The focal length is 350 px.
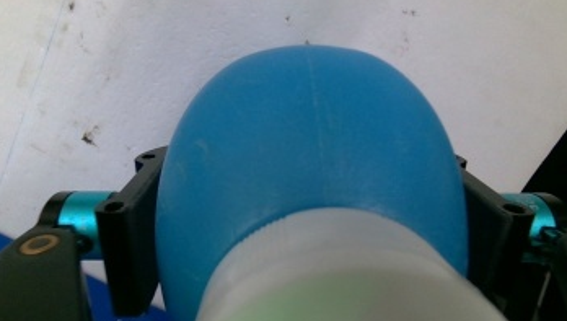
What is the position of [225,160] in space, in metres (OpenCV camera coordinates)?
(-0.012, 0.000, 0.072)

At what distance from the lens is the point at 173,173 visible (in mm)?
77

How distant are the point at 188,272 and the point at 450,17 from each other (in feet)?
0.677

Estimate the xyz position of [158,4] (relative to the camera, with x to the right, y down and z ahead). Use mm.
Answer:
(-70, -88, 195)

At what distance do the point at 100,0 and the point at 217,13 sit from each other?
0.066 meters

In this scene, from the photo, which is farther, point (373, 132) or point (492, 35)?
point (492, 35)

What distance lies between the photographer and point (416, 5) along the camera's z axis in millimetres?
204

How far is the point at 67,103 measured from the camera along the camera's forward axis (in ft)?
0.669

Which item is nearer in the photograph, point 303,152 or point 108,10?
point 303,152

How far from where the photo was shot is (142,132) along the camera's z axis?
211mm

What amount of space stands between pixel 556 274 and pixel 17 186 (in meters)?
0.263

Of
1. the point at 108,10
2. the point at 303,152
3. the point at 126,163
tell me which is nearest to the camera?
the point at 303,152

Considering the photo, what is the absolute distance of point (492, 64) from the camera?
21.4 centimetres

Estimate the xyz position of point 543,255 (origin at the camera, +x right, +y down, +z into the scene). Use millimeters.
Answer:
(56, 21, 79)

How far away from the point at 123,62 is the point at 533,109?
0.248 m

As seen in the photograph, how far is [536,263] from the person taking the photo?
0.080 metres

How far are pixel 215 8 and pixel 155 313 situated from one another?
19.6 centimetres

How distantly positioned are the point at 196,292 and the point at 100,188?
0.581ft

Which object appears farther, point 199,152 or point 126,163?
point 126,163

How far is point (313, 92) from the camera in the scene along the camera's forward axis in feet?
0.254

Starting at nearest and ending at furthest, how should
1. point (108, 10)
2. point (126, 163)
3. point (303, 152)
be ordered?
1. point (303, 152)
2. point (108, 10)
3. point (126, 163)

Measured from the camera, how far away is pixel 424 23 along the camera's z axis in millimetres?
207

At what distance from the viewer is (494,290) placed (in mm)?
81
